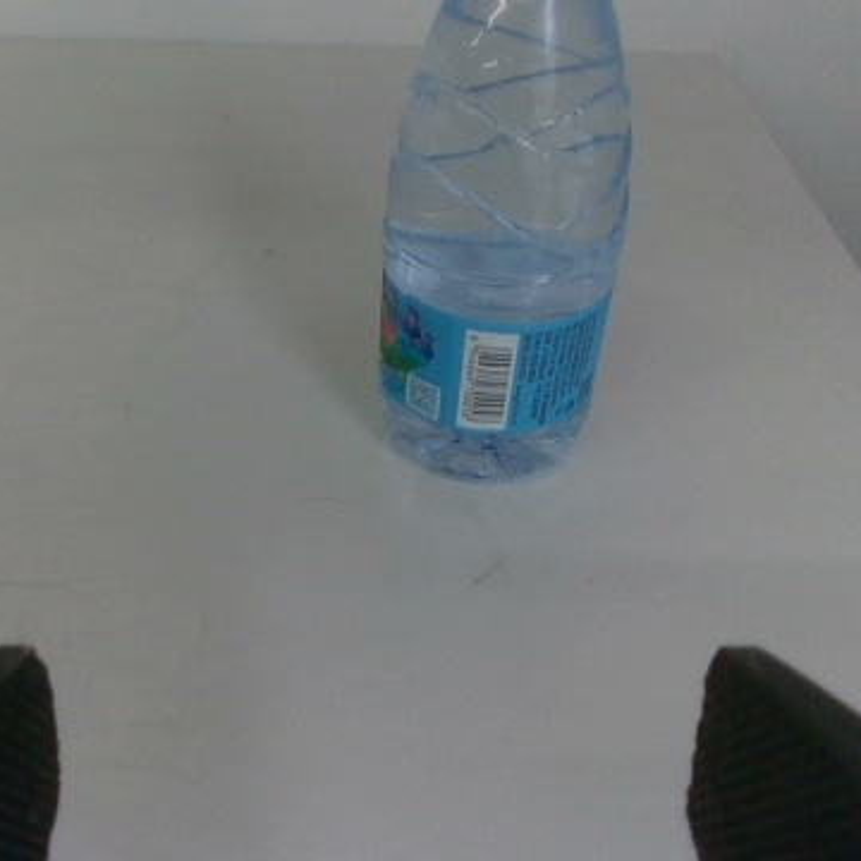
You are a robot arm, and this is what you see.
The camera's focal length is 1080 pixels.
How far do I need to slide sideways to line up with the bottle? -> 36 mm right
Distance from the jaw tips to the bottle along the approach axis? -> 159 mm
